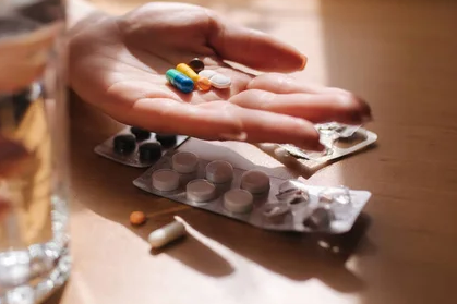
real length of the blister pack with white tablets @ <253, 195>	4 in.
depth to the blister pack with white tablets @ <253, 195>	20 in.
